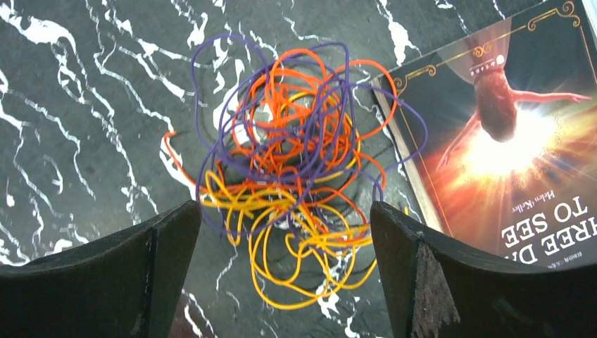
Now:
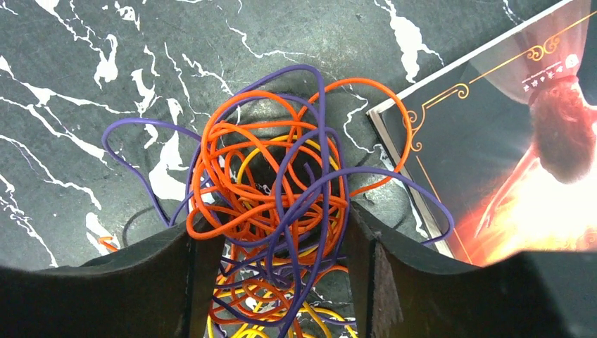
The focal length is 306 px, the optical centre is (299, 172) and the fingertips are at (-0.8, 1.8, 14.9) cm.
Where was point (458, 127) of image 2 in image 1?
[428, 93]
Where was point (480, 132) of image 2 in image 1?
[442, 99]
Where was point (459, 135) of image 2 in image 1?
[428, 99]
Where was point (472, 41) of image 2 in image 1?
[440, 42]
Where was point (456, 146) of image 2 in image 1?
[426, 106]
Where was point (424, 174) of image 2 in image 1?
[404, 121]
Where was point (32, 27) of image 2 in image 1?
[152, 3]
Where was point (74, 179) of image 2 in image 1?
[159, 109]
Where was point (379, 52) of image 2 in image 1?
[380, 44]
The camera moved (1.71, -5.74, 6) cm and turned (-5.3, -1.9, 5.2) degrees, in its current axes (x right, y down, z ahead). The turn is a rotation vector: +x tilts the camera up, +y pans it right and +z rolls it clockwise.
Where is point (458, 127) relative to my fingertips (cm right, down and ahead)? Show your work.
Same point in image 1: (428, 93)
Lens distortion: small
With the camera's turn undone = (428, 93) rotated by (5.3, 1.9, -5.2) degrees = (435, 48)
Disparity in y = 48 - 127 = -79 px
Pixels from centre = 48 - 172 = -124 px
Depth = (focal length · move down - pixels from centre · move ahead) / disparity = (306 · (-5.74) - (-124) · 6) / (-79) = (-1756.44 - (-744)) / (-79) = -1012.44 / (-79) = 12.8 cm
Right of the camera = (x - centre x) · depth / focal length = (458 - 299) · 12.8 / 306 = 6.7 cm
Down from the camera = (y - centre y) · depth / focal length = (127 - 172) · 12.8 / 306 = -1.9 cm
From the fingertips = (right, down, depth) - fingertips = (6.7, -1.9, 12.8) - (-0.8, 1.8, 14.9) = (7.5, -3.7, -2.1) cm
Between the fingers? no
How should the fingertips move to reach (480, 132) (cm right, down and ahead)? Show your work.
Same point in image 1: (442, 99)
Lens distortion: small
With the camera's turn undone = (442, 99) rotated by (5.3, 1.9, -5.2) degrees = (450, 53)
Disparity in y = 53 - 132 = -79 px
Pixels from centre = 53 - 172 = -119 px
Depth = (focal length · move down - pixels from centre · move ahead) / disparity = (306 · (-5.74) - (-119) · 6) / (-79) = (-1756.44 - (-714)) / (-79) = -1042.44 / (-79) = 13.2 cm
Right of the camera = (x - centre x) · depth / focal length = (480 - 299) · 13.2 / 306 = 7.8 cm
Down from the camera = (y - centre y) · depth / focal length = (132 - 172) · 13.2 / 306 = -1.7 cm
From the fingertips = (right, down, depth) - fingertips = (7.8, -1.7, 13.2) - (-0.8, 1.8, 14.9) = (8.6, -3.5, -1.7) cm
Between the fingers? no
